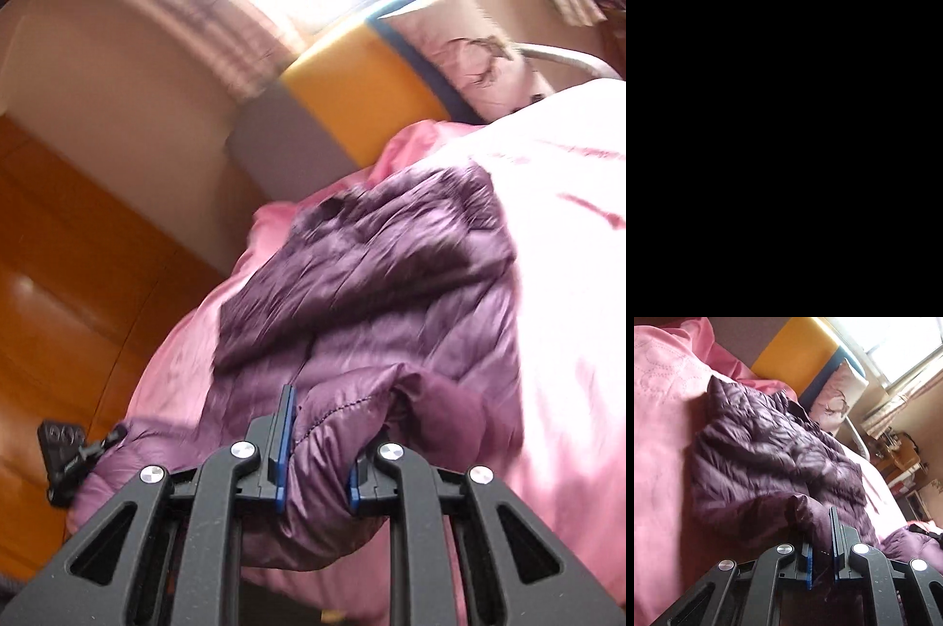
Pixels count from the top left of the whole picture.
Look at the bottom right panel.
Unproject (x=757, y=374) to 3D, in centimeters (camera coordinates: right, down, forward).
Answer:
(-19.4, -54.2, 96.3)

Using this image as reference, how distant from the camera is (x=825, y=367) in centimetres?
105.7

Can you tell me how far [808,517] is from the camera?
0.094 meters

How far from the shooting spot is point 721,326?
2.307 ft

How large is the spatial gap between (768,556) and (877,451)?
7.320ft

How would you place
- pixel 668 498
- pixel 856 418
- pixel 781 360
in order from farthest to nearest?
pixel 856 418
pixel 781 360
pixel 668 498

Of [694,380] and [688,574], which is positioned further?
[694,380]

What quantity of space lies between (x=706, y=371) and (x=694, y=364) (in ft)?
0.137

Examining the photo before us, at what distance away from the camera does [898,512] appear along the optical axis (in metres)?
0.765

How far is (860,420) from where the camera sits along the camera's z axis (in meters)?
1.887

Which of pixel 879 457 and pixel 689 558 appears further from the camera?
pixel 879 457

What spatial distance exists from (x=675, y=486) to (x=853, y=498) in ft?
1.318

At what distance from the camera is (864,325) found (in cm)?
112.9

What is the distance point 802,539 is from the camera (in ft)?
0.294

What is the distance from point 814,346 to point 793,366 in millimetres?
184

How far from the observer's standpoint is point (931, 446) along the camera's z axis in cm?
250.6

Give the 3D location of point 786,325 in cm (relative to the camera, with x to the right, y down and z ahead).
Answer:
(-5.1, -79.6, 80.5)

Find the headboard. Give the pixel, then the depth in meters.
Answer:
(791, 351), 0.925 meters
